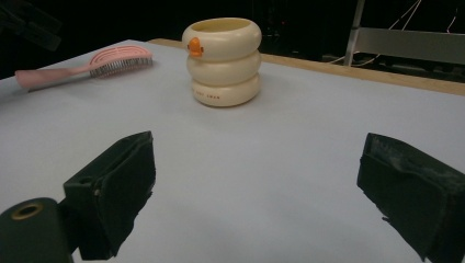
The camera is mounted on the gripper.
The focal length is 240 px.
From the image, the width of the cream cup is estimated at 9.5 centimeters.
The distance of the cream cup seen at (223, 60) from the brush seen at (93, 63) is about 29.0 centimeters.
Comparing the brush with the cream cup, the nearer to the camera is the cream cup.
